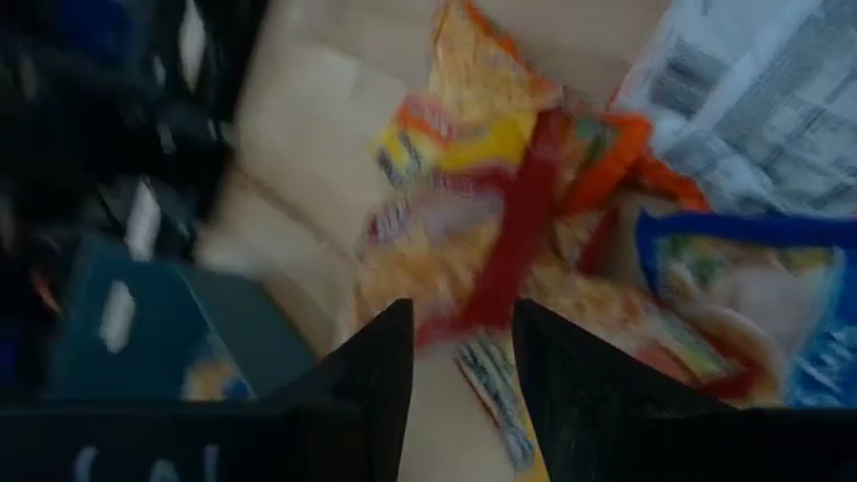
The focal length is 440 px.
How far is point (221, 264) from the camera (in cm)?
44.7
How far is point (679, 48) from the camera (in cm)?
16.7
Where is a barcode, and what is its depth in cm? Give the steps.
Pixel: (688, 78)
Endpoints: (663, 69), (709, 94)
Apparent span = √((709 - 663)² + (94 - 69)²) = 52 px
Real span ≈ 2.0 cm
Distance from the camera = focal length × real span / apparent span = 440 × 2.0 / 52 = 16.9 cm
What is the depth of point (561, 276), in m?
0.161
